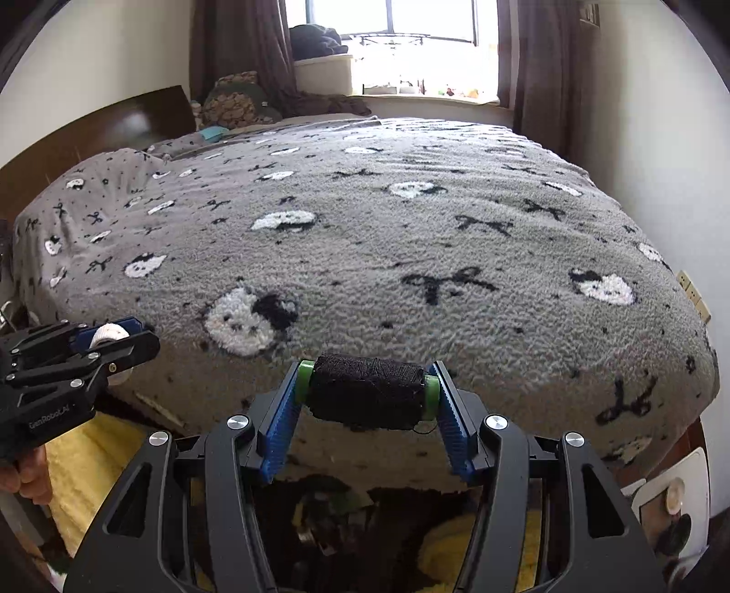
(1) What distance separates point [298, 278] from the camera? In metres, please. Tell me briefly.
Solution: Somewhere near 0.267m.
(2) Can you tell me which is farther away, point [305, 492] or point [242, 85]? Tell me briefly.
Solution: Point [242, 85], I'd say.
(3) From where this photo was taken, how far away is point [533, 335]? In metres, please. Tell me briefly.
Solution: 0.198m from the camera.
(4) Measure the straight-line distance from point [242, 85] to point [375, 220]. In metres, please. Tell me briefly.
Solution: Estimated: 1.778m.
